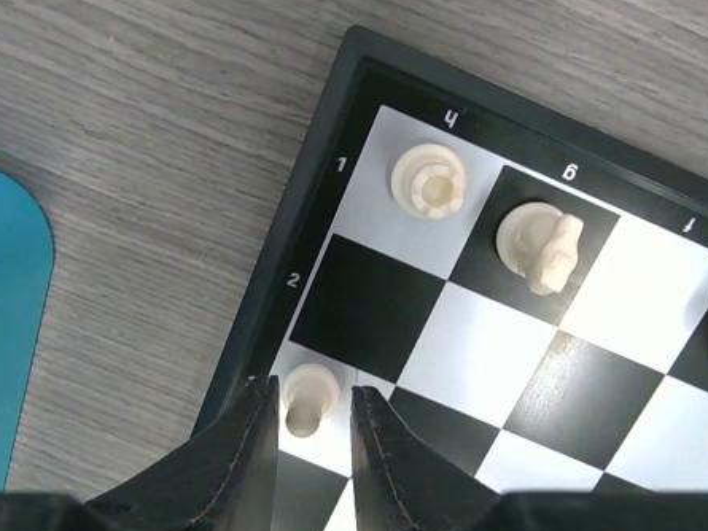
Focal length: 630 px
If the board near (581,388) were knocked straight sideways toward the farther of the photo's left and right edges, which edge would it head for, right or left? left
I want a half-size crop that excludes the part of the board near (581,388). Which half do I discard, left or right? right
